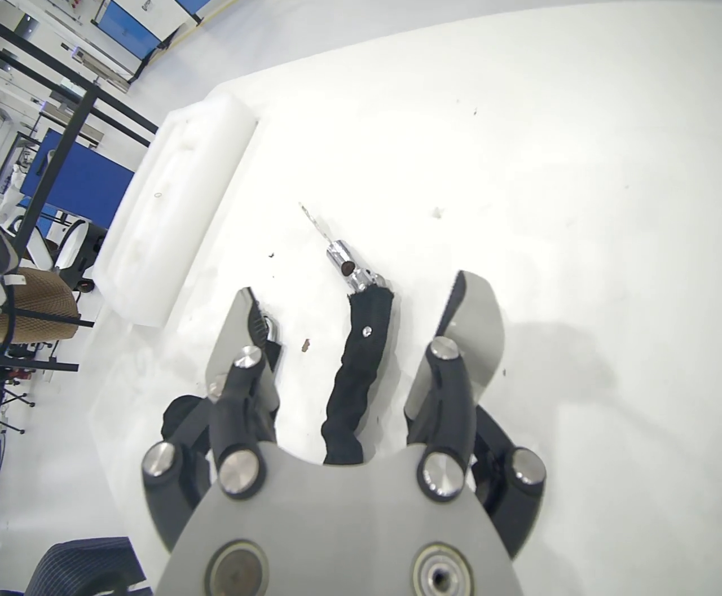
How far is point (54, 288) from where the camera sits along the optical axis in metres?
1.107

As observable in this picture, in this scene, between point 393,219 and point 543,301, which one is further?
point 393,219

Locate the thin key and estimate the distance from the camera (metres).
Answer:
[315, 219], 0.245 metres

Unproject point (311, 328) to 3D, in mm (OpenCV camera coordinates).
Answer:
(-27, 32, 213)

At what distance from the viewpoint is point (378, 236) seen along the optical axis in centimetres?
20.3

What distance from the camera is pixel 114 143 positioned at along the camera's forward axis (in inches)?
122.86

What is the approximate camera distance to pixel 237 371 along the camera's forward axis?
85mm

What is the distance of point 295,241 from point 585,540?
262 millimetres

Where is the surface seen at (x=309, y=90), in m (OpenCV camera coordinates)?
(-0.040, -0.231, 0.307)

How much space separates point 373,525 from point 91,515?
8.446 ft

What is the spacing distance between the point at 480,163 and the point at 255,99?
0.349 meters

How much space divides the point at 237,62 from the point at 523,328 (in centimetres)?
281.3

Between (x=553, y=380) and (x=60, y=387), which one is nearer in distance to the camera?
(x=553, y=380)

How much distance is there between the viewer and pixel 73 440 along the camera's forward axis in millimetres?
1935

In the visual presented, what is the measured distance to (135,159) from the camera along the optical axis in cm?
255.2

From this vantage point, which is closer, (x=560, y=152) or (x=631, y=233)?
(x=631, y=233)

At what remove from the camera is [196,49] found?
284.1cm

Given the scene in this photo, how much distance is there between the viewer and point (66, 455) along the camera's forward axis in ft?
6.349
